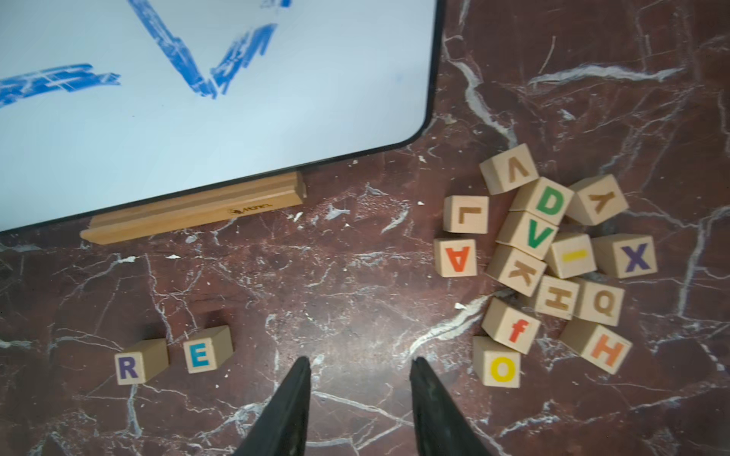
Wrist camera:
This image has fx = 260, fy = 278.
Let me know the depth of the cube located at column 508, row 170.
approx. 21.6 cm
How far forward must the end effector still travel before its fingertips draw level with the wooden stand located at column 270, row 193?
approx. 12.8 cm
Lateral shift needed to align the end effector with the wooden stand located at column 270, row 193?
left 7.2 cm
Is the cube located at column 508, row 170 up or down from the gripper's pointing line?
up
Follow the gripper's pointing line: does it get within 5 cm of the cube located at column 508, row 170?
no
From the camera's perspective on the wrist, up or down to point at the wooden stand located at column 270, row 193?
up
